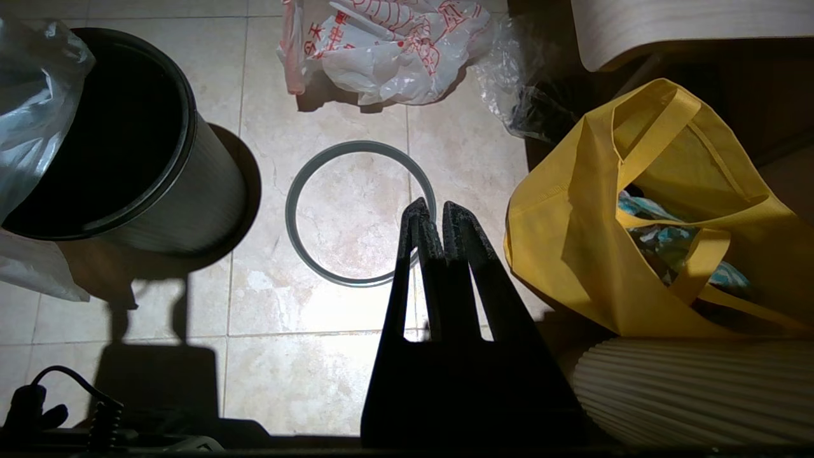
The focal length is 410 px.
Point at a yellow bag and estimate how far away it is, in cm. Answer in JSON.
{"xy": [654, 142], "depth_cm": 41.3}
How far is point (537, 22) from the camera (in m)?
0.849
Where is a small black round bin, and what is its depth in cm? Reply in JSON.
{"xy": [97, 191], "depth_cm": 58.4}
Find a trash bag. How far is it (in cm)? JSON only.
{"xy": [391, 48], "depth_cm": 71.0}
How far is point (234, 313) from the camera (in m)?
0.692
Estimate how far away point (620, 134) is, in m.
0.430
